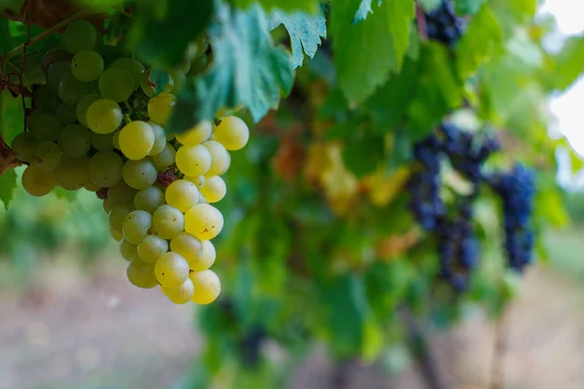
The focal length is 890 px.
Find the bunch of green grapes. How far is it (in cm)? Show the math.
Location: (132, 162)
Opposite edges: (54, 50), (220, 289)
Apparent size = sqrt((220 - 54)^2 + (289 - 50)^2) = 291 px
True size ≈ 12.7 cm
Distance = focal length * true size / apparent size = 890 * 12.7 / 291 = 38.8 cm
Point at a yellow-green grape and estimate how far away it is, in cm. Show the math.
Location: (136, 140)
Opposite edges: (131, 159), (140, 121)
Apparent size = sqrt((140 - 131)^2 + (159 - 121)^2) = 39 px
True size ≈ 1.6 cm
Distance = focal length * true size / apparent size = 890 * 1.6 / 39 = 36.5 cm
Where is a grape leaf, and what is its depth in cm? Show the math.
Location: (237, 71)
Opposite edges: (180, 131), (269, 33)
Apparent size = sqrt((269 - 180)^2 + (131 - 33)^2) = 132 px
True size ≈ 5.0 cm
Distance = focal length * true size / apparent size = 890 * 5.0 / 132 = 33.7 cm
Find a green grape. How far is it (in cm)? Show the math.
Location: (203, 222)
Opposite edges: (185, 218), (222, 225)
Apparent size = sqrt((222 - 185)^2 + (225 - 218)^2) = 38 px
True size ≈ 1.6 cm
Distance = focal length * true size / apparent size = 890 * 1.6 / 38 = 37.5 cm
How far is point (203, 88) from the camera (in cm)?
32.4
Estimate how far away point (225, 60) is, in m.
0.330
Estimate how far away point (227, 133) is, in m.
0.401
